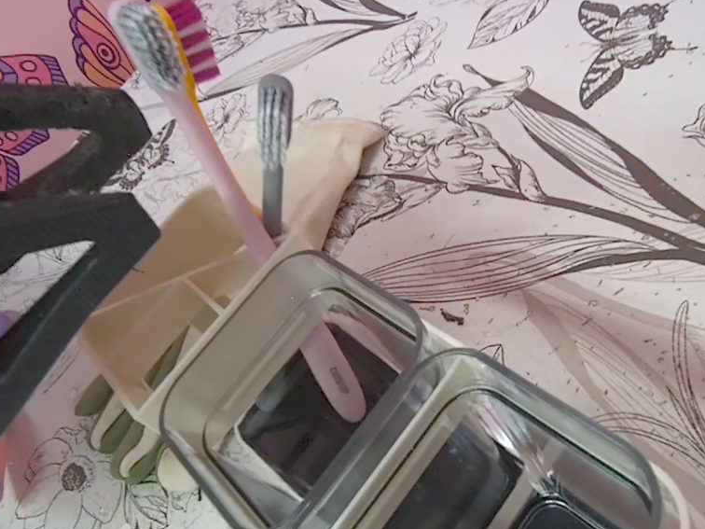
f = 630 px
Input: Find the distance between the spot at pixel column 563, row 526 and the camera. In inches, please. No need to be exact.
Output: 9 in
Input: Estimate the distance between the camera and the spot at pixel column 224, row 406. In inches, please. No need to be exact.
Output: 9 in
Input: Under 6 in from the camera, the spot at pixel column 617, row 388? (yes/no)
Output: no
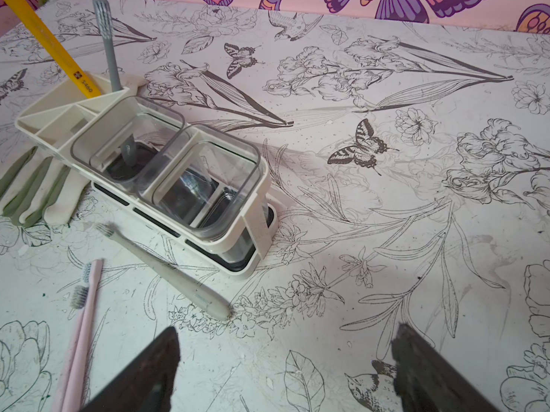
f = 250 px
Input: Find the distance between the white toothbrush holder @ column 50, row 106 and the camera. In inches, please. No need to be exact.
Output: 10 in
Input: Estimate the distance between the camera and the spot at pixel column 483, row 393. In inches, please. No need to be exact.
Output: 8 in
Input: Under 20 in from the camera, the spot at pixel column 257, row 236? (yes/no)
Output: yes
